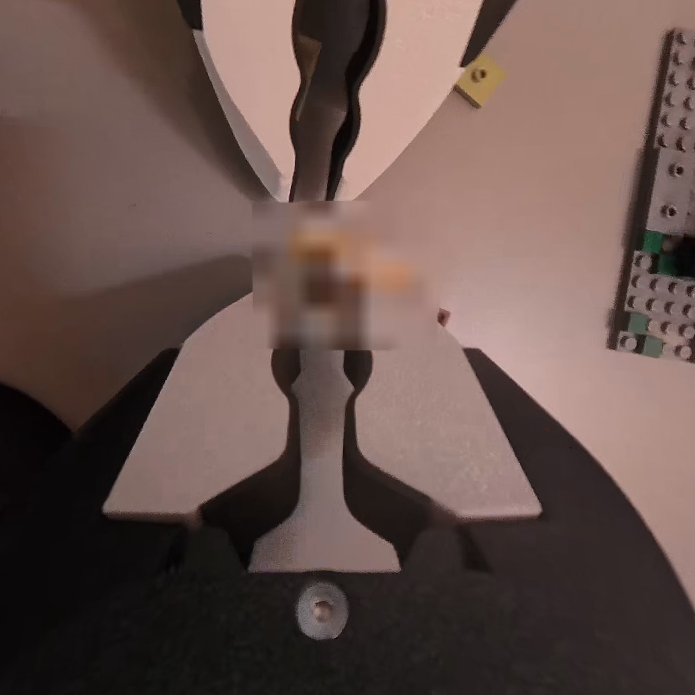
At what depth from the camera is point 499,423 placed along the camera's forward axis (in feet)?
0.27

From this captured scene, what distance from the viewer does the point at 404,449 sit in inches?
2.98

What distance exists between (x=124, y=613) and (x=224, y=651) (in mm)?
13

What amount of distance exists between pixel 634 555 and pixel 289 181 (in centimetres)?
11.6

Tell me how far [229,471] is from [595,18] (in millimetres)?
209

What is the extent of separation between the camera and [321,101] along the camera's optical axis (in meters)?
0.15

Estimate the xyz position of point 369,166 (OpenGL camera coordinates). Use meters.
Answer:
(0.006, 0.054, -0.123)

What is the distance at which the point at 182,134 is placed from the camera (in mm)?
146

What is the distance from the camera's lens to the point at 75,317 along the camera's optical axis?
15.0 centimetres

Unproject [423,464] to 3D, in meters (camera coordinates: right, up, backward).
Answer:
(0.012, -0.018, -0.074)

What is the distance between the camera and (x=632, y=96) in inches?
6.66

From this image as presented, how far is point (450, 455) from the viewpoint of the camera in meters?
0.07

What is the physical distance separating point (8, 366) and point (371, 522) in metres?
0.14

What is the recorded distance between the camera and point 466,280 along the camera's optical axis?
0.558 ft

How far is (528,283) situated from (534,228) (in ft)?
0.07

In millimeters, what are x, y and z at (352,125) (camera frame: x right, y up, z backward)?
(1, 62, -115)

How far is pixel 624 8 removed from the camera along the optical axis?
6.43 inches
